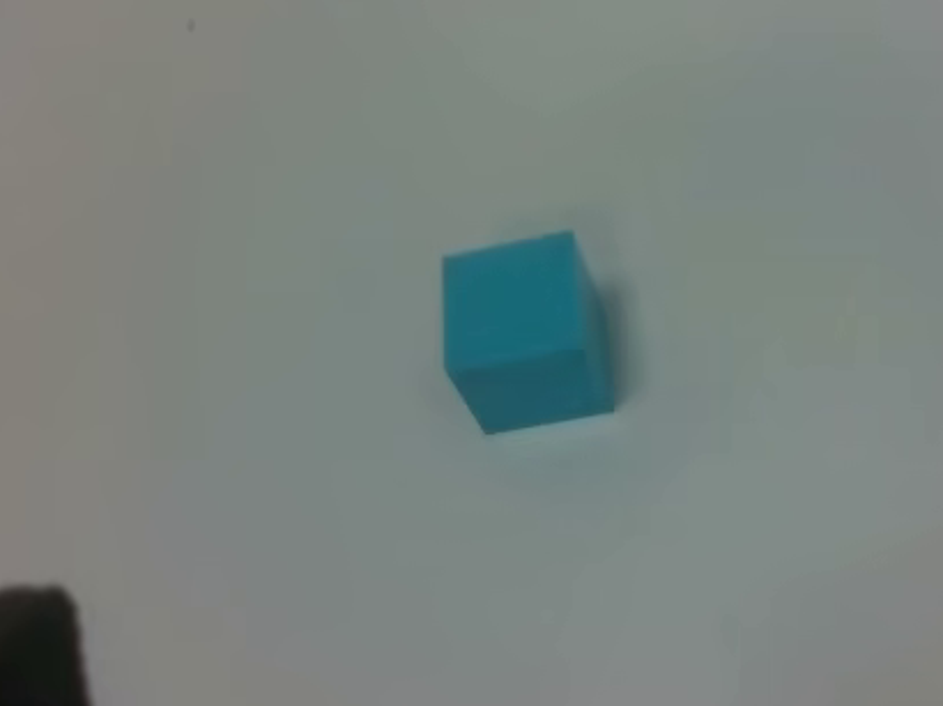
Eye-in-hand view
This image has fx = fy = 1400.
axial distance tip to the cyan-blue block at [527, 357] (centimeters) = 23
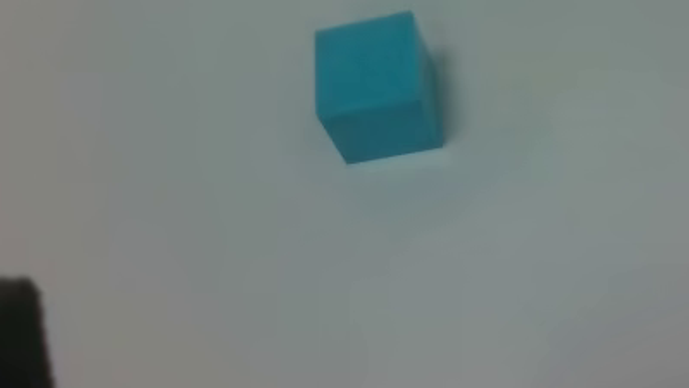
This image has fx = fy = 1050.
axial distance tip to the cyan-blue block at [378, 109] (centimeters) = 23
